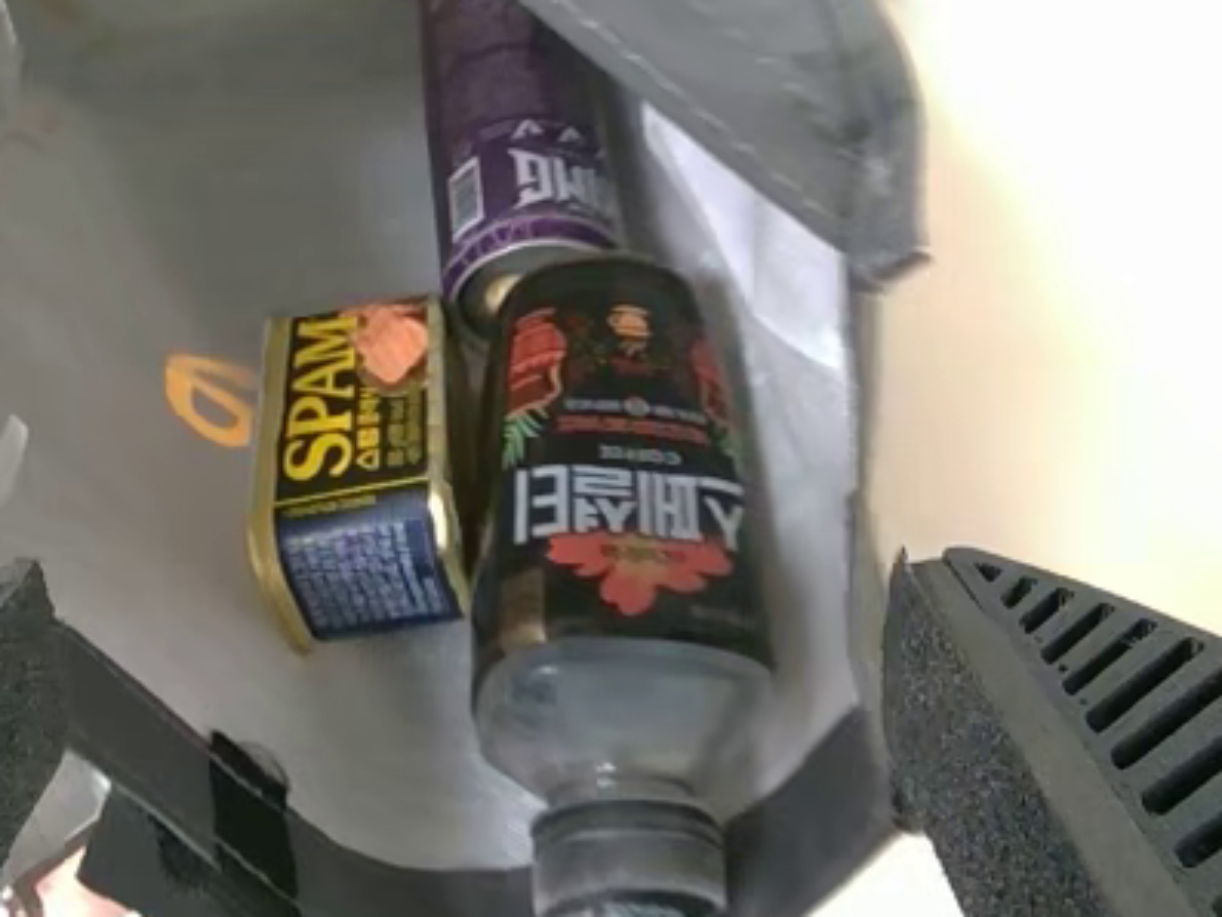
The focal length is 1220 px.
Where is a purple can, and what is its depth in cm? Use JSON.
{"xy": [527, 198], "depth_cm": 33.2}
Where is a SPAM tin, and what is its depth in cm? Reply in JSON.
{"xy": [355, 530], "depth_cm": 29.5}
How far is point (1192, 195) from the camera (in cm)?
36.5
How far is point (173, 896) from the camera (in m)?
0.31
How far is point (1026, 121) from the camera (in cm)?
39.4
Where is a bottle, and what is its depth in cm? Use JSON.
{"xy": [623, 635], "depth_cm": 25.4}
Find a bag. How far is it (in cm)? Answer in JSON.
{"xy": [47, 207], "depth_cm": 41.1}
